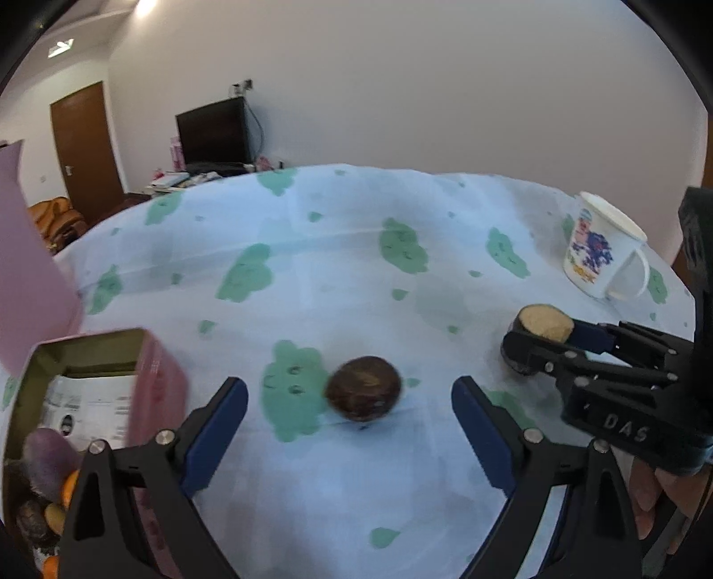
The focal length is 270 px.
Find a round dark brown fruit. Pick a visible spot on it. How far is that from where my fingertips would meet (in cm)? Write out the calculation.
Where the fingertips would meet: pixel (348, 375), depth ≈ 13.1 cm
Round dark brown fruit: pixel (362, 394), depth ≈ 12.8 cm
Ahead = object depth − fingertip depth = 12.8 − 13.1 = -0.3 cm
Right of the fingertips ≈ 0.7 cm
Down from the fingertips ≈ 0.9 cm
Distance = √(ahead² + right² + down²) = √((-0.3)² + 0.7² + 0.9²) = 1.2 cm
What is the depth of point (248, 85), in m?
1.147
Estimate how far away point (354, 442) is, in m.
0.131
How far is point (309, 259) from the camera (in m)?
0.239
